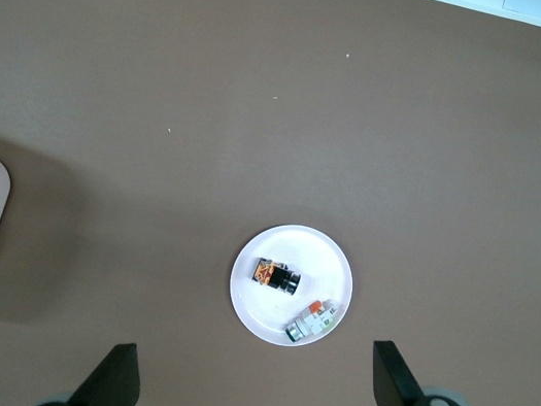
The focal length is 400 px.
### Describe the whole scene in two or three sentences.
A round white plate sits on a plain brownish-grey surface, holding two small bottle-like containers lying on their sides. One is dark with an orange patterned label, and the other is mostly white with some orange and a dark cap. Dark gripper fingers show at the bottom edge, and parts of pale objects show at the left edge and top right corner.

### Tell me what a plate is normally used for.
A plate is normally used for serving and holding food.

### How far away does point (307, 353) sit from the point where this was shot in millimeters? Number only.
620

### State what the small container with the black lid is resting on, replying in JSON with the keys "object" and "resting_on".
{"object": "small container with the black lid", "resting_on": "white plate"}

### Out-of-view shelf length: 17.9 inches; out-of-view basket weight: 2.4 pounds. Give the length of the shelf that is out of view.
17.9 inches

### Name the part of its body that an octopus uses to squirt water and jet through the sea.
An octopus squirts water through its siphon, also called a funnel.

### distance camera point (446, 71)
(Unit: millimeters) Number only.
612

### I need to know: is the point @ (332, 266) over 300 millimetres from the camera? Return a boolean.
true

